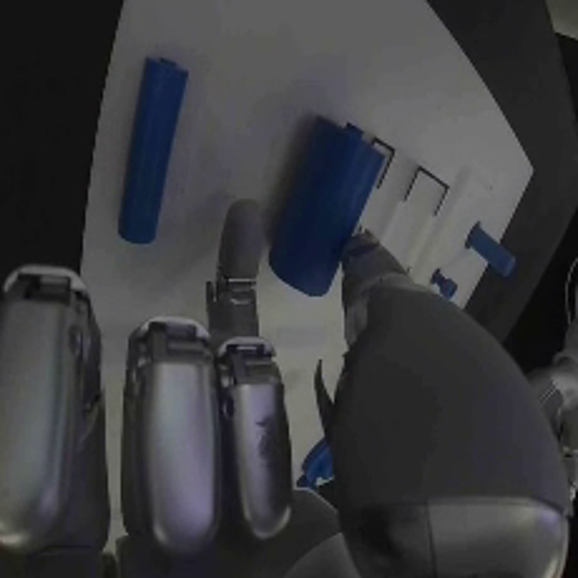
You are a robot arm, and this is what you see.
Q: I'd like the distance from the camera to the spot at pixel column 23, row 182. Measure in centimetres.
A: 9.6 centimetres, roughly.
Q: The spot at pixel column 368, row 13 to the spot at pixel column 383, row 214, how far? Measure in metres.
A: Around 0.084 metres, point to point.
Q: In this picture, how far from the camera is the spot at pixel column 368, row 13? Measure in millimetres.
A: About 133 millimetres from the camera.
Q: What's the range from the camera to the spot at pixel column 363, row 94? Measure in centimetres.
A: That's 15.2 centimetres.
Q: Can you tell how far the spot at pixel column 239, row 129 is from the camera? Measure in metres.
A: Maybe 0.129 metres.
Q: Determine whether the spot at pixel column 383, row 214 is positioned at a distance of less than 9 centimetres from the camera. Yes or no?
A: No
